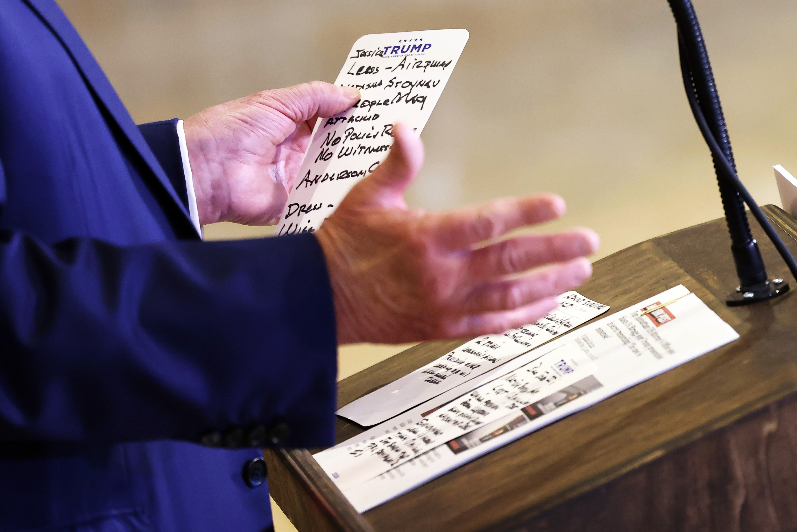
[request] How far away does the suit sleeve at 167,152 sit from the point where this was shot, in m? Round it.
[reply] about 0.79 m
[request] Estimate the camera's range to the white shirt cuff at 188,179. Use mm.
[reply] about 786 mm
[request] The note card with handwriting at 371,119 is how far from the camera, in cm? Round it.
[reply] about 80 cm
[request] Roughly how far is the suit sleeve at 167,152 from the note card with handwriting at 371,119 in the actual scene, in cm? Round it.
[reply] about 15 cm
